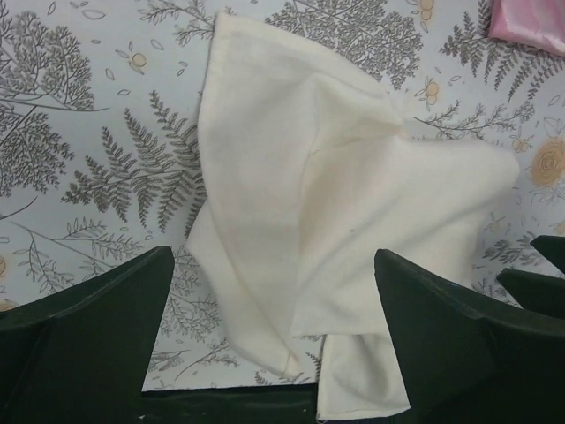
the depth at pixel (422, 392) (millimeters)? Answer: approx. 103mm
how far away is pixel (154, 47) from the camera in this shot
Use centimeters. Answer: approx. 20.7cm
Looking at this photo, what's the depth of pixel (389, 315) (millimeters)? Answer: approx. 131mm
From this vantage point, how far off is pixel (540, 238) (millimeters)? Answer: approx. 287mm
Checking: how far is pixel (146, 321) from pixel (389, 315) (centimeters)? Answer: approx. 9.0cm
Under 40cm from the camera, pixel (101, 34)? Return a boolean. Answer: true
